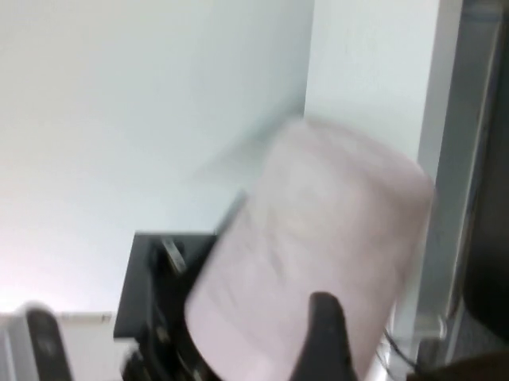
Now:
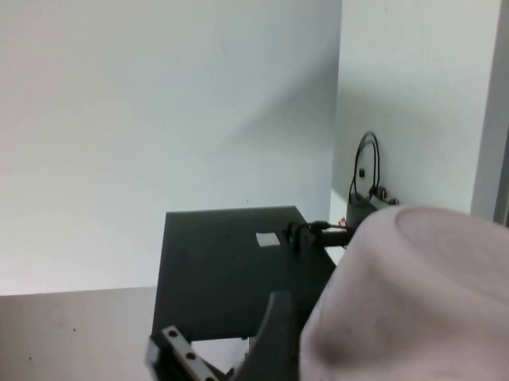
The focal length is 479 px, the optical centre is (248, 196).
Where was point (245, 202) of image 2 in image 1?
[210, 230]
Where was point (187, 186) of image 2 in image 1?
[155, 211]
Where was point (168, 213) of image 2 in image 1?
[137, 232]
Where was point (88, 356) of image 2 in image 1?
out of view
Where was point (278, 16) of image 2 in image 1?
[251, 62]
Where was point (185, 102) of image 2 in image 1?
[161, 131]
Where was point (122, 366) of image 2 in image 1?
out of view
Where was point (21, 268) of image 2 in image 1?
out of view
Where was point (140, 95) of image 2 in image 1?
[119, 121]
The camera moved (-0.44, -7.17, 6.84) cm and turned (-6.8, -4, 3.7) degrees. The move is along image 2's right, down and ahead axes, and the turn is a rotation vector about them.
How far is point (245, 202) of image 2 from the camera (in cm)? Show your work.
Same point in image 1: (210, 230)
Lens distortion: small
Without the rotation = (210, 230) rotated by (6.8, 4, -3.7) degrees = (244, 174)
Disparity in y = 174 - 202 = -28 px
Pixels from centre = 174 - 196 = -22 px
Depth = (focal length * move down - pixels from centre * move ahead) / disparity = (479 * (-7.17) - (-22) * 6.84) / (-28) = (-3434.43 - (-150.48)) / (-28) = -3283.95 / (-28) = 117.3 cm
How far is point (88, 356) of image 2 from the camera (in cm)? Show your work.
Same point in image 1: out of view, so can't triangulate
Estimated depth ≈ 226.1 cm
